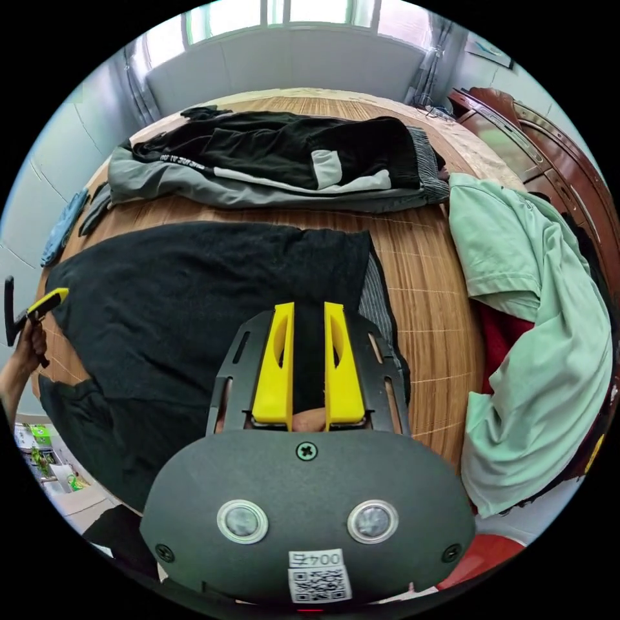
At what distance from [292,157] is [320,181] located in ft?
0.29

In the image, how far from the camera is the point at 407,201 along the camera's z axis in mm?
226

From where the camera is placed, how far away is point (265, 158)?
22.8 cm

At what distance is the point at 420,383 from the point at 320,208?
0.867 ft

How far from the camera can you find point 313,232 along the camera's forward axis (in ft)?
0.69

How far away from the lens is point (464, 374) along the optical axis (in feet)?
0.61

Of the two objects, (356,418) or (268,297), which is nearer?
(356,418)

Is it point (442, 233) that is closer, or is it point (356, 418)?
point (356, 418)

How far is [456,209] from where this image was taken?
0.21 m

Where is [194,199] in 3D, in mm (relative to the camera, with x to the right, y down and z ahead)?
(-186, -183, 217)

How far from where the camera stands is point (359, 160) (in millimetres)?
209

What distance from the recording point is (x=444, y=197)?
222 mm

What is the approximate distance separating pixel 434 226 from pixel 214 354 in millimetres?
376

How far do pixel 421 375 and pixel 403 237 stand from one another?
19.3 cm

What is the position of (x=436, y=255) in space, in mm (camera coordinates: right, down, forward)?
(194, -91, 229)

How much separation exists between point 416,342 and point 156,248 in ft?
1.22

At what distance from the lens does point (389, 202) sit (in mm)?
221

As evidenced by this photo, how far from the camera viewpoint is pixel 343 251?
0.21m

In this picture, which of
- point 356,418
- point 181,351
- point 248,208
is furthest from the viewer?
point 248,208

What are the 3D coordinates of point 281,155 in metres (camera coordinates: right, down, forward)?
(-0.050, -0.266, 0.231)

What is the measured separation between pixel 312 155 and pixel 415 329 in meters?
0.29

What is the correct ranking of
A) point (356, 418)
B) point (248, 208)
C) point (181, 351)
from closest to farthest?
point (356, 418)
point (181, 351)
point (248, 208)

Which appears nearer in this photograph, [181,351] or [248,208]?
[181,351]
